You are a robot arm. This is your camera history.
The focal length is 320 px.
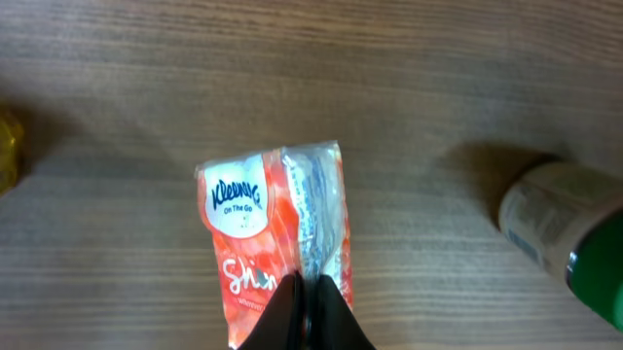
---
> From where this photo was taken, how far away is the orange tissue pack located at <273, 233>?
3.9 inches
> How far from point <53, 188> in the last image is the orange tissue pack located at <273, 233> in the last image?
6.3 inches
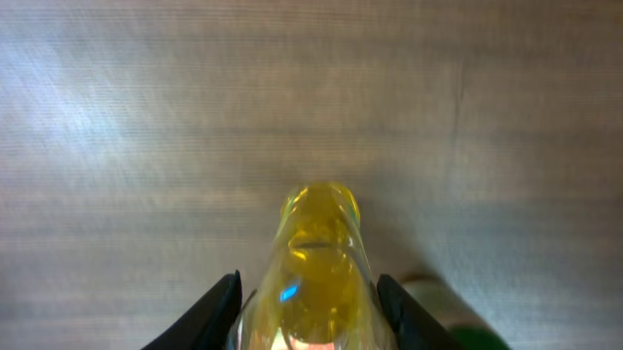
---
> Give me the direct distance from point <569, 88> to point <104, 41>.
12.7 inches
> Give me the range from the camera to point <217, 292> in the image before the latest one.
8.7 inches
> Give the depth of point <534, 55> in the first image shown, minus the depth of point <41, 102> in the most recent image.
-1.1 inches
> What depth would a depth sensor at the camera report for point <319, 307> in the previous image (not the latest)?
2.8 inches
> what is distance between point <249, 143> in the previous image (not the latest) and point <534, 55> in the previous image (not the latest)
6.8 inches
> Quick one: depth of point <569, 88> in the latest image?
8.9 inches
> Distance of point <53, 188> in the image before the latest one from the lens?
7.2 inches
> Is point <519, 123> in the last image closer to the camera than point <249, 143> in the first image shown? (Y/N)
N
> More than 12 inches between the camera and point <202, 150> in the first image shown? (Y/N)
N
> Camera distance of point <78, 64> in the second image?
8.1 inches
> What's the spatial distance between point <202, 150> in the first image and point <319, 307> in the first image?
5.3 inches
